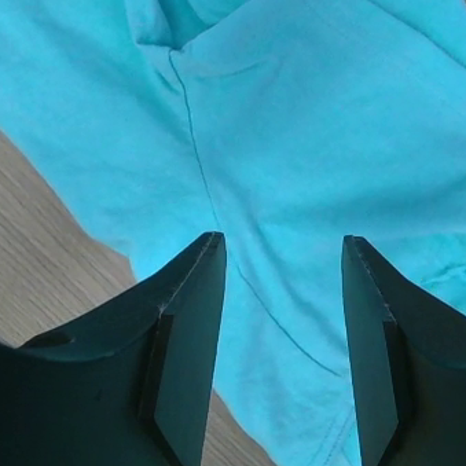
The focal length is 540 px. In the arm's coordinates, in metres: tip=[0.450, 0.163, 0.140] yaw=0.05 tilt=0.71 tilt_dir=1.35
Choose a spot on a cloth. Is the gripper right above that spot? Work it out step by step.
Cloth: pixel (231, 43)
Where the gripper would land: (231, 173)
Gap right in the picture ≈ 0.000 m
Gap up in the picture ≈ 0.059 m
Picture right, in the arm's axes = (cos(yaw), sin(yaw)) = (cos(0.05), sin(0.05)) = (0.999, 0.050)
Picture up, in the arm's axes = (-sin(yaw), cos(yaw)) = (-0.050, 0.999)
Move = gap right * picture right + gap up * picture up = 0.000 * (0.999, 0.050) + 0.059 * (-0.050, 0.999) = (-0.003, 0.059) m
New position = tip + move = (0.450, 0.163) + (-0.003, 0.059) = (0.447, 0.222) m
Length of the move = sqrt((-0.003)^2 + 0.059^2) = 0.059 m
Lined up (within 0.02 m)? 0.059 >= 0.02, so no
